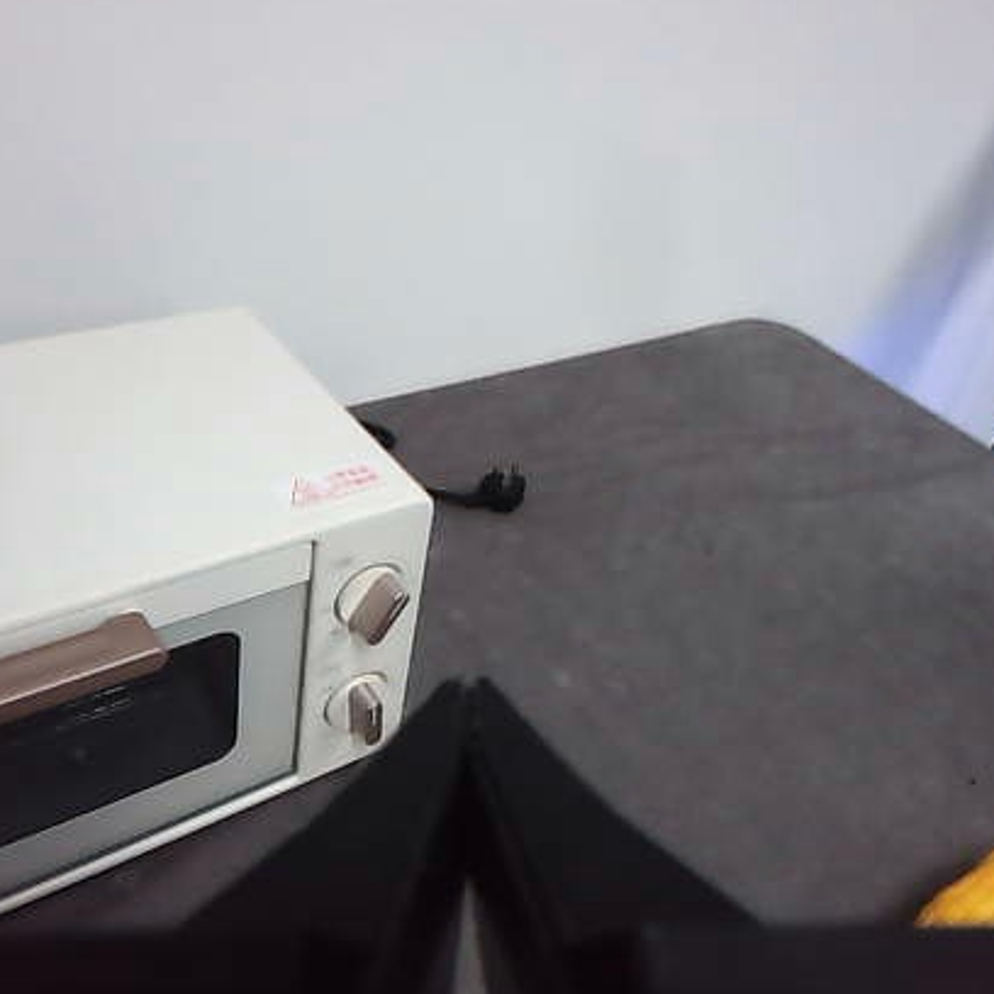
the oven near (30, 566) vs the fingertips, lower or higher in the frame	higher
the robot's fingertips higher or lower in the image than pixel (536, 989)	higher
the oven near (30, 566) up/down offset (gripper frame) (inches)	4.4 down
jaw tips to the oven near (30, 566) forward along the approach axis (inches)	11.9
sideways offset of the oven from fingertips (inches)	6.9 to the left
